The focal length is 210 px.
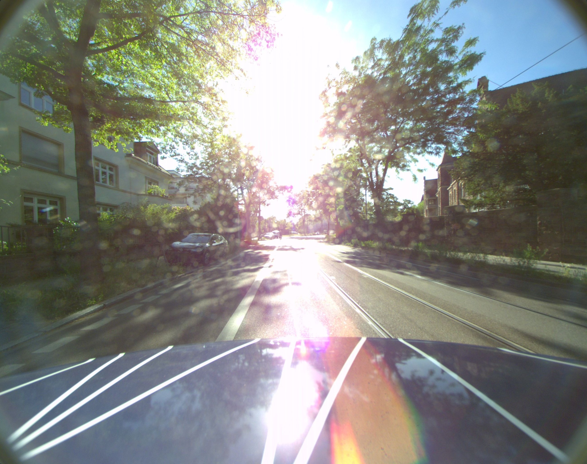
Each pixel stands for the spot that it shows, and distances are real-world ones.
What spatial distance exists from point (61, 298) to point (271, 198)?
3451cm

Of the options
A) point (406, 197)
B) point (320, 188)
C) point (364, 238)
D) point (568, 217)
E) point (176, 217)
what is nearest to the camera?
point (568, 217)

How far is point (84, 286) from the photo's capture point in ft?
16.9

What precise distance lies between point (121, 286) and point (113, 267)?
64 cm

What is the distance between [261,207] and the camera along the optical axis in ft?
137

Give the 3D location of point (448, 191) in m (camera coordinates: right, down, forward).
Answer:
(40.84, -11.29, 54.66)

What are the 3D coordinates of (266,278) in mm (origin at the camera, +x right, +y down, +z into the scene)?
(-1031, 1626, 7596)

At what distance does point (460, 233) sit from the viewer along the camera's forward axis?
40.2 feet

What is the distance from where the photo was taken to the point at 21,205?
10.4m

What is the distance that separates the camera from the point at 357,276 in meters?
7.62

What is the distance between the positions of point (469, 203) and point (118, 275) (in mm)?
23382

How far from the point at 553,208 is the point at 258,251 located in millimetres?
16772

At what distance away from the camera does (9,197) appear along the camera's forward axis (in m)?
9.97

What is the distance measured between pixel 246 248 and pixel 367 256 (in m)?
12.2

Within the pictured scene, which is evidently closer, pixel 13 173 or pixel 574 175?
pixel 13 173

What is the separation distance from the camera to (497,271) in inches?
283

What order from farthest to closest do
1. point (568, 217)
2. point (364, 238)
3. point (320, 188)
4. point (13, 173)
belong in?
1. point (320, 188)
2. point (364, 238)
3. point (13, 173)
4. point (568, 217)

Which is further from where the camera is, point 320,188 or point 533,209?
point 320,188

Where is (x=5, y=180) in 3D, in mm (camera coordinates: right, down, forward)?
(-13814, -2575, 9835)

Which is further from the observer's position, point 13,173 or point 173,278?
point 13,173

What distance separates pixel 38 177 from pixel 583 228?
2442 cm

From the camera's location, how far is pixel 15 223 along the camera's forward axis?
10.1 meters

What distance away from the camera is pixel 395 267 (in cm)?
931
